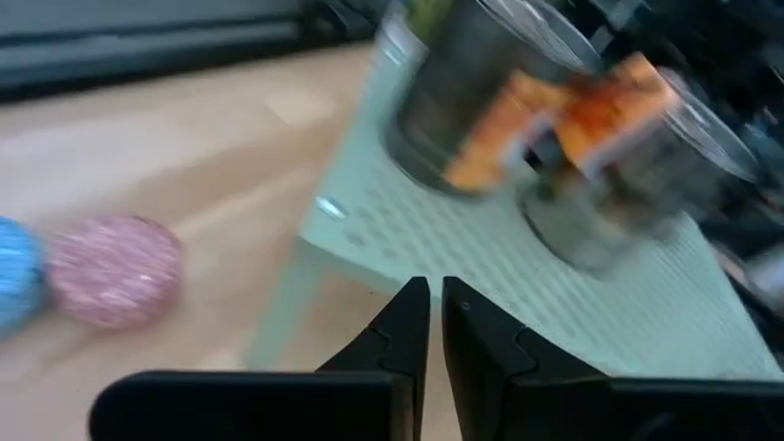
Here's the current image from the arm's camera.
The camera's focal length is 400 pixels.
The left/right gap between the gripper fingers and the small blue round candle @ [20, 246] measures 20.2cm left.
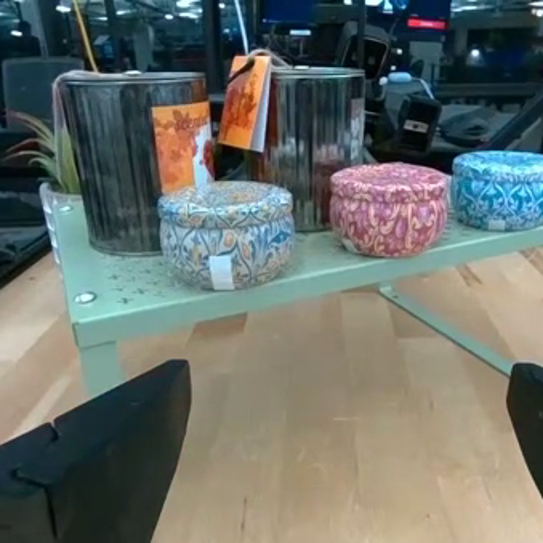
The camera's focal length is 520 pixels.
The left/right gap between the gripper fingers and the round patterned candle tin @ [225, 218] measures 4.1cm left.
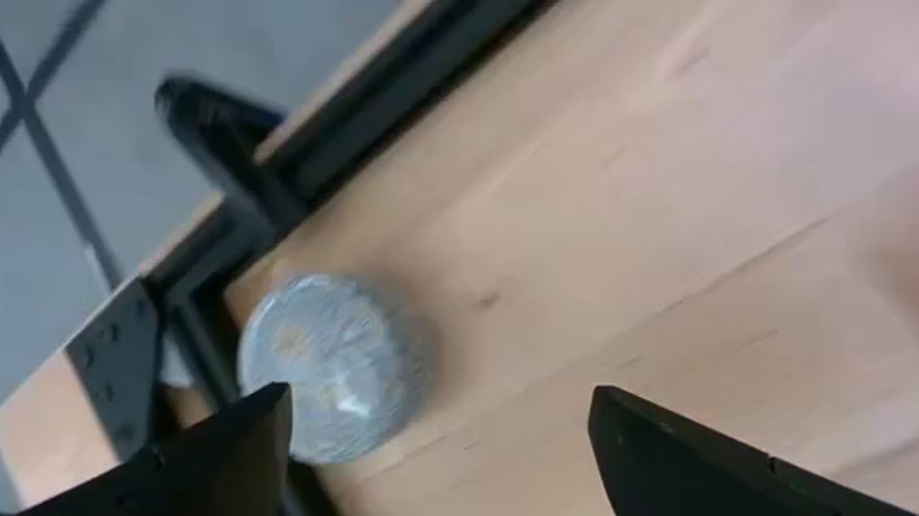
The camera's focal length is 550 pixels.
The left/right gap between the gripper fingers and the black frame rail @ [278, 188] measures 5.0cm left.
